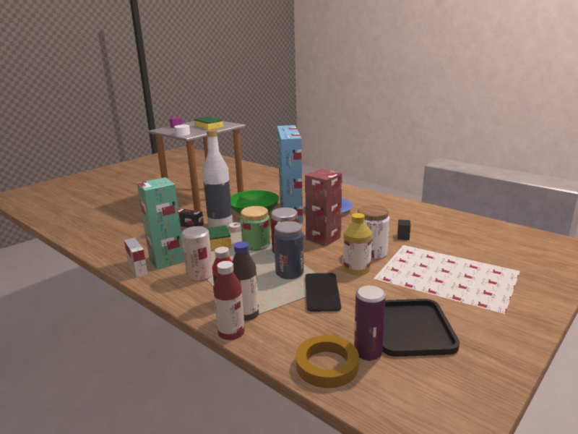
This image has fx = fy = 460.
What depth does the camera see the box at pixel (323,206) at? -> 126 cm
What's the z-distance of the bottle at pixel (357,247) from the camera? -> 112 cm
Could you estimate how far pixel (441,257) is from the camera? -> 122 cm
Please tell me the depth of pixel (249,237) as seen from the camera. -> 127 cm
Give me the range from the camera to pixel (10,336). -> 222 cm
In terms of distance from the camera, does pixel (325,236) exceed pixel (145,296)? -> yes
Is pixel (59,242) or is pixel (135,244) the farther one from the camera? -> pixel (59,242)
